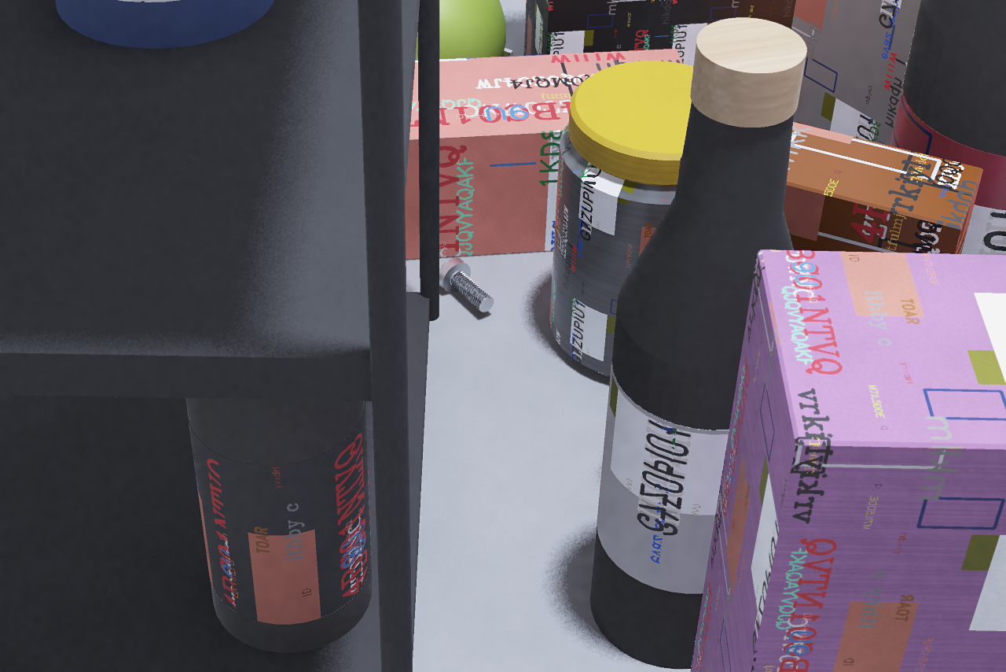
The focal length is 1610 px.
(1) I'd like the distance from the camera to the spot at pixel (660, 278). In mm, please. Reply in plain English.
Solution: Close to 477 mm.
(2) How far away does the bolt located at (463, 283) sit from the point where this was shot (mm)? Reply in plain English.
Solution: The camera is 713 mm from the bolt located at (463, 283).
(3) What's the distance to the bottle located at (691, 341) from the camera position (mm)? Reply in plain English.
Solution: Approximately 475 mm.
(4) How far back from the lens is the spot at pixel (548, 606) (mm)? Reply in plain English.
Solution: It's 586 mm away.
